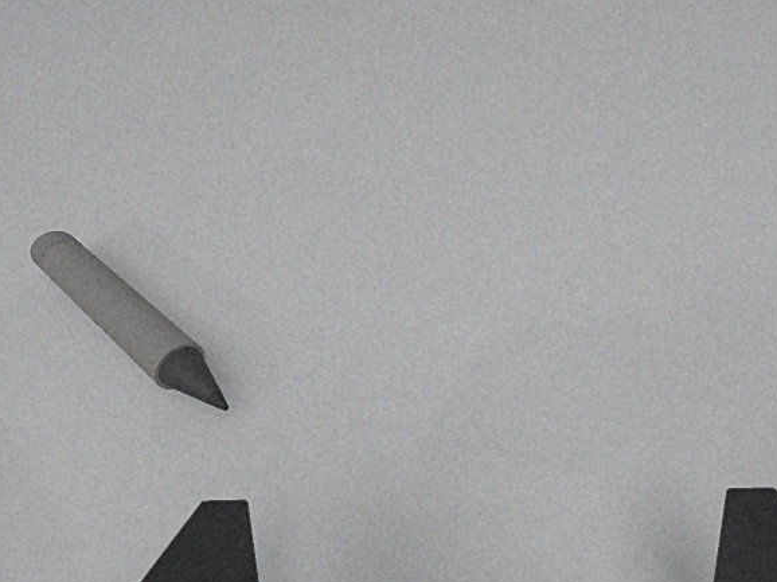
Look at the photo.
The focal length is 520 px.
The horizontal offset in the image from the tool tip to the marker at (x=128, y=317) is 0.104 m left.
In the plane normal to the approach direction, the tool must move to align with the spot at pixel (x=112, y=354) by 0.116 m left and 0.003 m up.
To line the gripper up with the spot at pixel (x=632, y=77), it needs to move 0.095 m right.
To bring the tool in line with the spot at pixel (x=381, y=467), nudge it left.
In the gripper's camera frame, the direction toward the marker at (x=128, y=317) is up.
